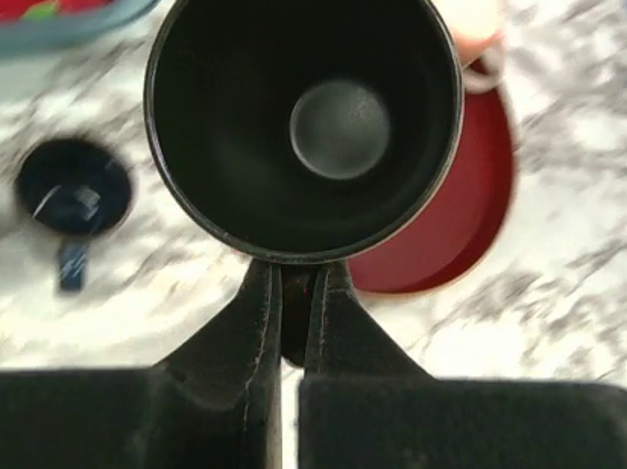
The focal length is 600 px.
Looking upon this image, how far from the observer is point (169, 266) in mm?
419

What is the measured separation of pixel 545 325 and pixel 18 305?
43.5 centimetres

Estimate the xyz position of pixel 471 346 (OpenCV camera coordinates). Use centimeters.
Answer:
(13.5, 9.5, 51.0)

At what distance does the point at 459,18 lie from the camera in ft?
1.490

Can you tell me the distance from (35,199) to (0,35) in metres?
0.094

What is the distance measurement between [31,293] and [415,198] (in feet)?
1.086

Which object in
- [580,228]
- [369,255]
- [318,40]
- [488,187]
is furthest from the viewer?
[580,228]

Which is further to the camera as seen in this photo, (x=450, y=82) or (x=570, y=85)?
(x=570, y=85)

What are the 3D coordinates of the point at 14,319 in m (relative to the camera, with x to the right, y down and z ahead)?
(-0.184, 0.052, 0.374)

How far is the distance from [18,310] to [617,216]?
566mm

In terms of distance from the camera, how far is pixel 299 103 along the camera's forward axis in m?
0.163

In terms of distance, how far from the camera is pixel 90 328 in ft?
1.282

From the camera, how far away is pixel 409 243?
19.66 inches

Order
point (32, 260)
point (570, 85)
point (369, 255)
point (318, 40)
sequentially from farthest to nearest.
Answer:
point (570, 85)
point (369, 255)
point (32, 260)
point (318, 40)

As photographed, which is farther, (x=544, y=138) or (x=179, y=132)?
(x=544, y=138)

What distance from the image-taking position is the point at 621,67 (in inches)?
26.78

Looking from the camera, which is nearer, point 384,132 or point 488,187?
point 384,132

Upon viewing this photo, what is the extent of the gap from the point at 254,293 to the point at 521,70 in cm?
57.5

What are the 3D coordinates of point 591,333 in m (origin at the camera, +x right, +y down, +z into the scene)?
(0.268, 0.095, 0.570)

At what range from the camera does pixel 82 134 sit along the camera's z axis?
41.2 centimetres

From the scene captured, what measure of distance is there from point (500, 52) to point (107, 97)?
1.289 feet

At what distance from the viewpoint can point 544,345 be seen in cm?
54.4

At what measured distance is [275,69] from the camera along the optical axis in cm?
15.1
